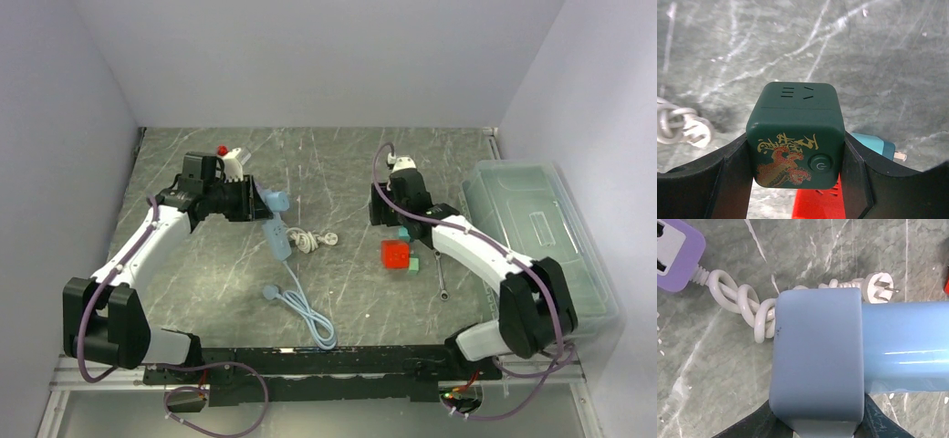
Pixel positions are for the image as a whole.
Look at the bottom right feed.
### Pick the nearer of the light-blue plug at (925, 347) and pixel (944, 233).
the light-blue plug at (925, 347)

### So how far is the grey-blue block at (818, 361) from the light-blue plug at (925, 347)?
about 3.5 centimeters

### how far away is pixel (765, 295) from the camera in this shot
about 29.9 centimeters

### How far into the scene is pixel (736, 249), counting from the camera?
about 28.6 centimeters

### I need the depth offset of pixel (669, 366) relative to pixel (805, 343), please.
about 17.0 centimeters

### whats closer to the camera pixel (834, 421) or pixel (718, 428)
pixel (834, 421)

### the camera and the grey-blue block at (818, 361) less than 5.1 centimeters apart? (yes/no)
no

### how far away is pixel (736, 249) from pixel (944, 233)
about 27.6 centimeters

